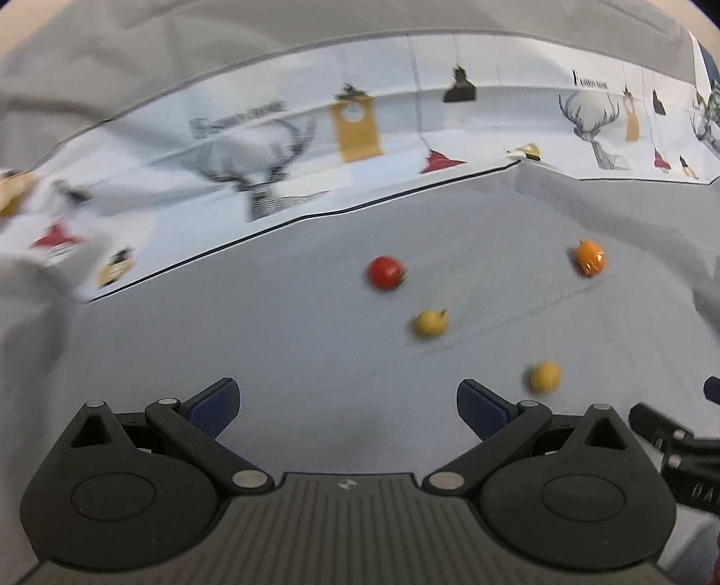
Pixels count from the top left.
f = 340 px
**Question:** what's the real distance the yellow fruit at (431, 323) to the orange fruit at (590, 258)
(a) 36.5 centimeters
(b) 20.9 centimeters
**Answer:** (b) 20.9 centimeters

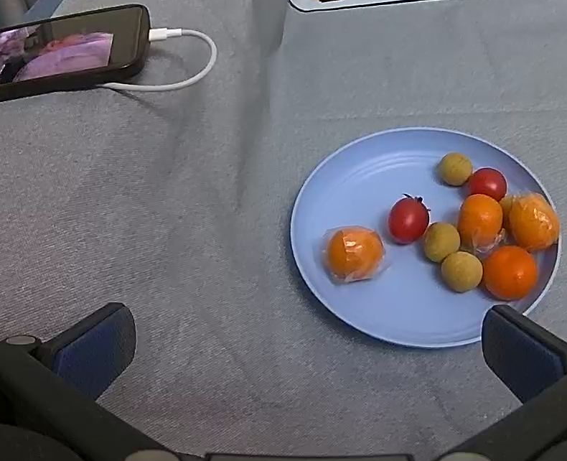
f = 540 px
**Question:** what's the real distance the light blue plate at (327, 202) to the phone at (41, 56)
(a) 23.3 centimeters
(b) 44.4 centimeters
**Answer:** (a) 23.3 centimeters

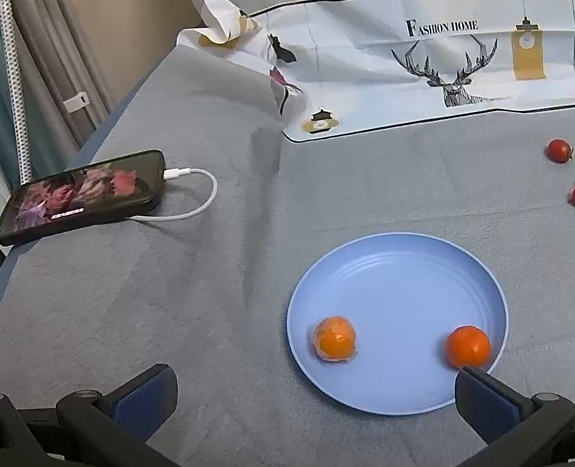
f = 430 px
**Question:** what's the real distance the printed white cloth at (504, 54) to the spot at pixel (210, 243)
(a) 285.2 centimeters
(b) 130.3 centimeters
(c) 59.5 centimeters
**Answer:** (c) 59.5 centimeters

